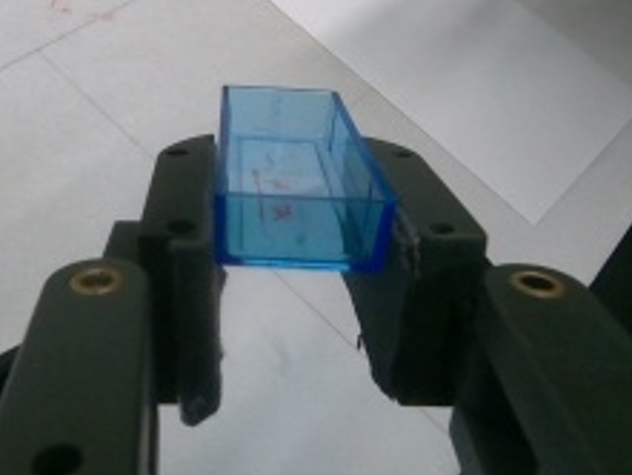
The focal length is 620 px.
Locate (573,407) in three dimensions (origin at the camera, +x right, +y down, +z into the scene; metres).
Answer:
(0.023, 0.015, 0.059)

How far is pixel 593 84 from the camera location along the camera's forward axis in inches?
11.49

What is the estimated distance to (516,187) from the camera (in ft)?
0.809

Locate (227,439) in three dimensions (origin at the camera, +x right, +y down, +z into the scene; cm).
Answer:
(-2.4, 5.5, 16.7)

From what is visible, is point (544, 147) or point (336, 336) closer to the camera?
point (336, 336)

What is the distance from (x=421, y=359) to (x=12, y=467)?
58 millimetres

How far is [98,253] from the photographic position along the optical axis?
0.182m

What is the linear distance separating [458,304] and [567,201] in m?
0.181

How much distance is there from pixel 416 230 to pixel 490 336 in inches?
0.66

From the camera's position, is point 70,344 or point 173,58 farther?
point 173,58

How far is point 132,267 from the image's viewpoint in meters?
0.078

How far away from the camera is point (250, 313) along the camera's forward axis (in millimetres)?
188

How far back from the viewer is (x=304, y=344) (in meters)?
0.188

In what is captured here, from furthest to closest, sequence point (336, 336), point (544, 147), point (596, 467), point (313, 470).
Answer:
point (544, 147) > point (336, 336) > point (313, 470) > point (596, 467)

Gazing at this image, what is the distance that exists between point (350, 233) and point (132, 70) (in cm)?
16.1

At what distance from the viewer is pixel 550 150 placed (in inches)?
10.33

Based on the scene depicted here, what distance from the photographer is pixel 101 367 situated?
59 millimetres

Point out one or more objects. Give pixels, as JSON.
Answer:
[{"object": "blue cap", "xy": [298, 175]}]
